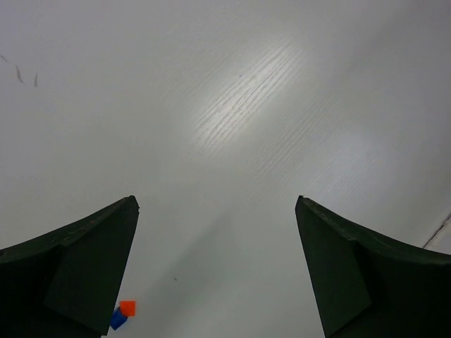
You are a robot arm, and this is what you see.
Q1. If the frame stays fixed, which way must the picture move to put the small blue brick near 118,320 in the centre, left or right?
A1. right

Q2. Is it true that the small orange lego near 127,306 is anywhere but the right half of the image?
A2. yes

